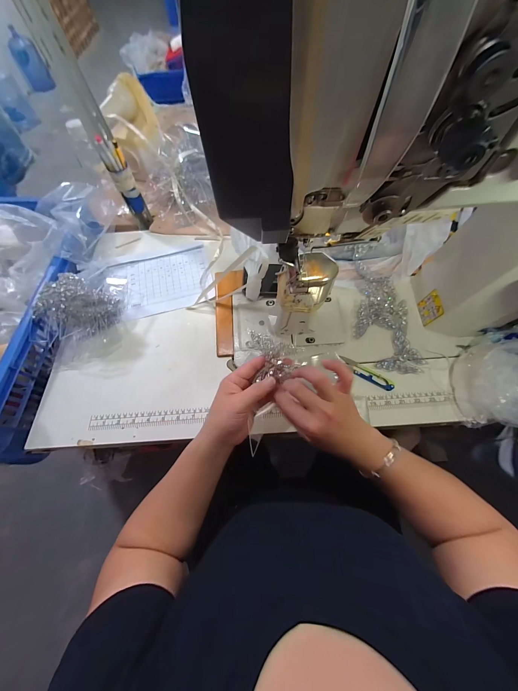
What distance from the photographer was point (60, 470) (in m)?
1.030

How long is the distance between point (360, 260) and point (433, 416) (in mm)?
326

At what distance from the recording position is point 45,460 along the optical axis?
102.6 cm

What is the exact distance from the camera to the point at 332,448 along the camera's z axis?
29.2cm

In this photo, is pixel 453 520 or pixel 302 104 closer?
pixel 302 104

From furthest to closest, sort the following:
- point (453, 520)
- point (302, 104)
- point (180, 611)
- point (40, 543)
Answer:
1. point (40, 543)
2. point (453, 520)
3. point (180, 611)
4. point (302, 104)

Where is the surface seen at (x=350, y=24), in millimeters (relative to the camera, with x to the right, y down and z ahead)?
(40, -142, 111)

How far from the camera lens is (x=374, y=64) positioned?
0.405 ft

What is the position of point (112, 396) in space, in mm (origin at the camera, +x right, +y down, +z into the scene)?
(-263, 92, 450)

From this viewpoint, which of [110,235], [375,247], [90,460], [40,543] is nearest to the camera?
[375,247]

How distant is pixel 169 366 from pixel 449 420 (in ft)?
1.630

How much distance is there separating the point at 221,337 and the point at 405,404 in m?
0.350

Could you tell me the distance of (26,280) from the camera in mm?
531

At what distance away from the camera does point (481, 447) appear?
0.482m

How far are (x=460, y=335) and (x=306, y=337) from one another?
280 millimetres

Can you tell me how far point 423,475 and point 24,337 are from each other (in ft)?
2.206

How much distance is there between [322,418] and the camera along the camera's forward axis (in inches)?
10.86

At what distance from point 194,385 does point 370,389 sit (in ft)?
1.031

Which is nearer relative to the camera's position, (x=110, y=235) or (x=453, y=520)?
(x=453, y=520)

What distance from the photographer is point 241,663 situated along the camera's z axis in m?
0.167

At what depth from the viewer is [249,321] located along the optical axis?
0.488 metres

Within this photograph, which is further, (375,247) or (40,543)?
(40,543)

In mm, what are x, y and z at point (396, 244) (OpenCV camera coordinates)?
(279, -205, 508)
